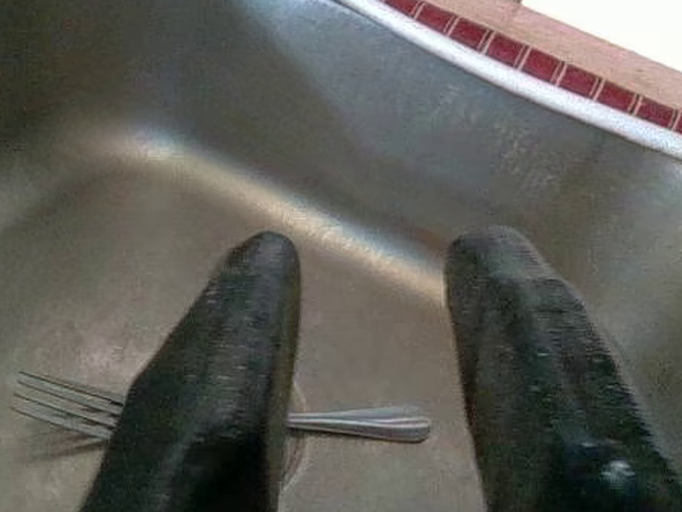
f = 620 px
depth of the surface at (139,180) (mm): 364
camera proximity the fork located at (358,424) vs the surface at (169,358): surface at (169,358)
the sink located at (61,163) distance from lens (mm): 349
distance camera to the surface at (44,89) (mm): 331
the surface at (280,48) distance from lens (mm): 311
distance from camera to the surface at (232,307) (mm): 72
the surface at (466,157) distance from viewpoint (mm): 309
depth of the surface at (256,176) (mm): 364
